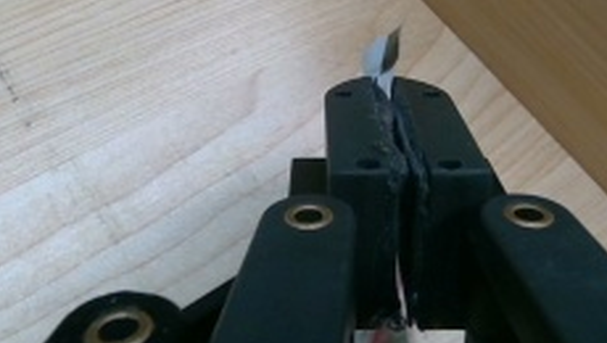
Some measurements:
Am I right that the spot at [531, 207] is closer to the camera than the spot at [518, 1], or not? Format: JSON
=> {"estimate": true}
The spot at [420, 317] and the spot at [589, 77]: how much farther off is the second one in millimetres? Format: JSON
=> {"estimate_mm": 79}
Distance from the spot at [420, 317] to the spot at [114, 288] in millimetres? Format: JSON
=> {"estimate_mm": 99}
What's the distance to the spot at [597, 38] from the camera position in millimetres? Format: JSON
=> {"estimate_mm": 160}
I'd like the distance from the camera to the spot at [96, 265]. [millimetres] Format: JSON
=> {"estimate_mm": 162}
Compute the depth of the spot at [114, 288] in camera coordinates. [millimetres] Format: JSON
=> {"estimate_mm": 160}
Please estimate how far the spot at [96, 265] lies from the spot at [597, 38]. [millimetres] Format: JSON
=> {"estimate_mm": 157}
